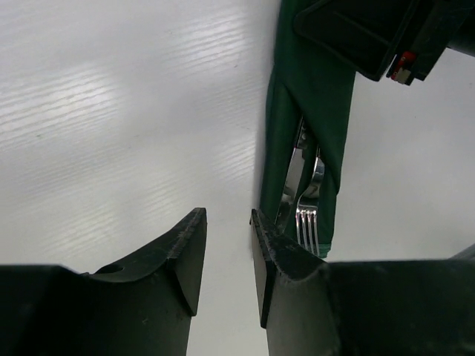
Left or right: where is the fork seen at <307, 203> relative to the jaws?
right
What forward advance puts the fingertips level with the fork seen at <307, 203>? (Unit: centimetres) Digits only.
8.1
